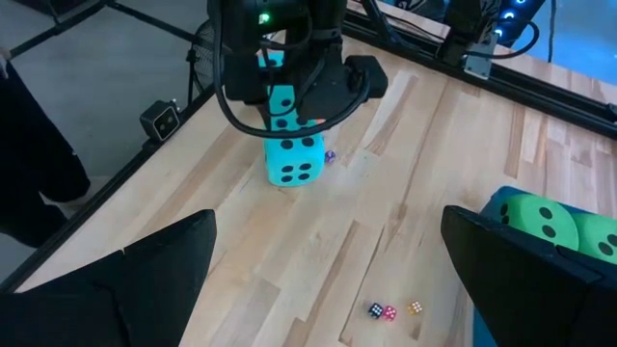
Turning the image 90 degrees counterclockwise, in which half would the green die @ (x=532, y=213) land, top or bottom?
top
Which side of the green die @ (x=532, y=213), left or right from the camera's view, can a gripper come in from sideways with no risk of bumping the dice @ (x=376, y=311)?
right
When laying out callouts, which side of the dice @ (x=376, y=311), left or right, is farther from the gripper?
right
